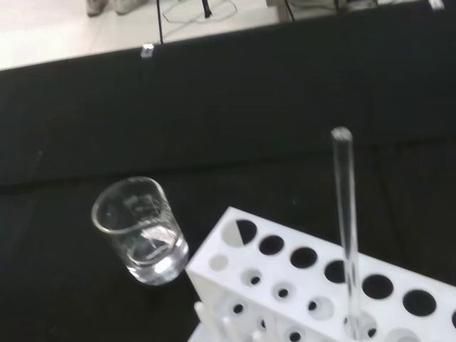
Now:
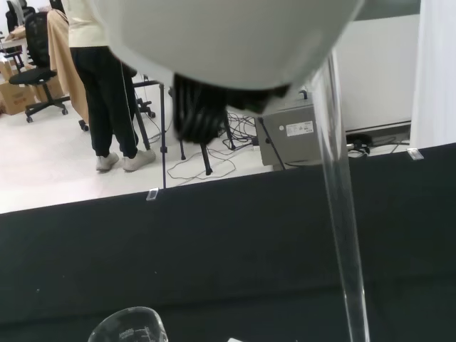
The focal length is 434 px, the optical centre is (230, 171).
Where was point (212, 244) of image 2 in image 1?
[212, 108]
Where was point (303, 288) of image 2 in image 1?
[302, 154]
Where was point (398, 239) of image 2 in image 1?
[404, 101]
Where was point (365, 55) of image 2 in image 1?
out of view
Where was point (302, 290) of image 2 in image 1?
[301, 155]
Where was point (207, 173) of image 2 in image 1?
[206, 16]
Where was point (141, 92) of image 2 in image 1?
out of view
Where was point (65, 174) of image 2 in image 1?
[54, 18]
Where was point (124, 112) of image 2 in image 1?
out of view
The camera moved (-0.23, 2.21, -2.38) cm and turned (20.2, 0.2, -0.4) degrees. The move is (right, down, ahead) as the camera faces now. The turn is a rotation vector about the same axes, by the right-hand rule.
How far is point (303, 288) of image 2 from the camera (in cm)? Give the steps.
Same point in image 1: (302, 154)
Lens distortion: small
Corrected for the turn = (302, 154) rotated by (-20.2, -0.2, 0.4) degrees = (304, 312)
Disparity in y = 312 - 288 = 24 px
Pixels from centre = 312 - 171 = 141 px
Depth = (focal length × move down - pixels from centre × move ahead) / disparity = (434 × 2.21 - 141 × (-2.38)) / 24 = (959.14 - (-335.58)) / 24 = 1294.72 / 24 = 53.9 cm
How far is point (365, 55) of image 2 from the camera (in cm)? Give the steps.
Same point in image 1: out of view, so can't triangulate
Depth ≈ 231.5 cm
